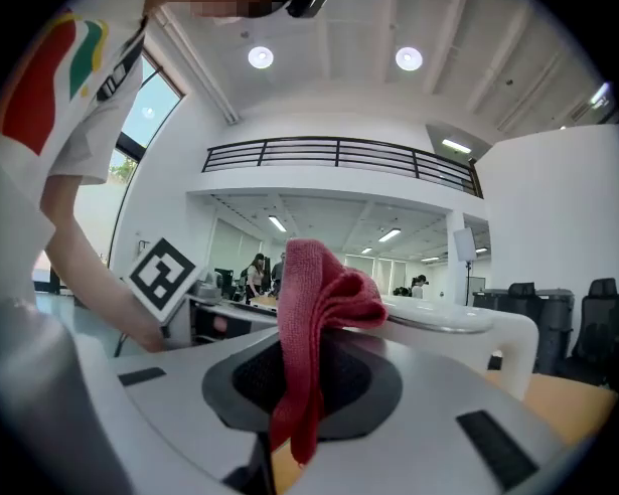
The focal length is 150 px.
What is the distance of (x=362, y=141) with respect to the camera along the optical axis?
8.563 ft

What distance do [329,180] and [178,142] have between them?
10.654ft

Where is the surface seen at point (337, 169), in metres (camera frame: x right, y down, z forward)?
(0.479, -1.318, 2.409)

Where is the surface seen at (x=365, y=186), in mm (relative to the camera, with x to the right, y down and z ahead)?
(915, -990, 2318)

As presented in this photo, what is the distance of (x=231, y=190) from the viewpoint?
275.2cm

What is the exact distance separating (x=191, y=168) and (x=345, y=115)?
3748 mm

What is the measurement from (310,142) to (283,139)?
1.880ft

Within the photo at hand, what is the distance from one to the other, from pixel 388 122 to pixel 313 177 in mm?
2478

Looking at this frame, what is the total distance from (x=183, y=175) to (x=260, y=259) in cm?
256.6

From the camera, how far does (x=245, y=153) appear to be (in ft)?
9.553

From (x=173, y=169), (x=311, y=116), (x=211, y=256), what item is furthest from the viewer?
(x=211, y=256)

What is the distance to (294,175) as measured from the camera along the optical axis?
2492 millimetres

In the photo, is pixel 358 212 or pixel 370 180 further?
pixel 358 212

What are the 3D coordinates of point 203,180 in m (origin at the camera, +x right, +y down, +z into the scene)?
(-2.297, -1.489, 2.785)

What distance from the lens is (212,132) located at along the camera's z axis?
3.049 metres

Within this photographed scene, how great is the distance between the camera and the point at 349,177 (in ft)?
7.766

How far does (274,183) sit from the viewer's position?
2.525 m

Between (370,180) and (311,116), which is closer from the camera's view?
(370,180)

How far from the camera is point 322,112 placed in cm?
295.6

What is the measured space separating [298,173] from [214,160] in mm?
2272

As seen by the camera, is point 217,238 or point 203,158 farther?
point 217,238

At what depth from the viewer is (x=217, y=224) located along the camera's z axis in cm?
404.2

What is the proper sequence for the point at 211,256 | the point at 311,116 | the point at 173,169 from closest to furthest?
the point at 173,169 < the point at 311,116 < the point at 211,256
